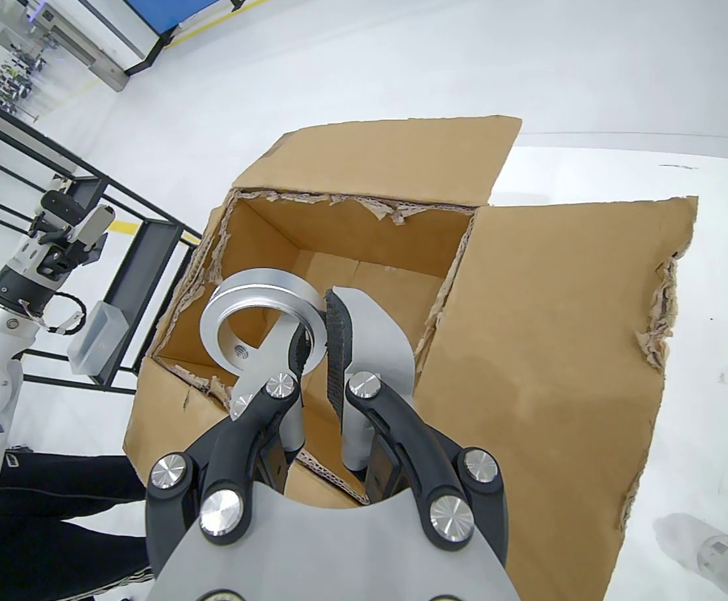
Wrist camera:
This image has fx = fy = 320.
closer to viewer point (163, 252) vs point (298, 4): point (163, 252)
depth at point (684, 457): 25.5 centimeters
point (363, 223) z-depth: 33.9 centimeters
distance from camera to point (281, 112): 186.5 centimeters
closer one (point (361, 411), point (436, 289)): point (361, 411)
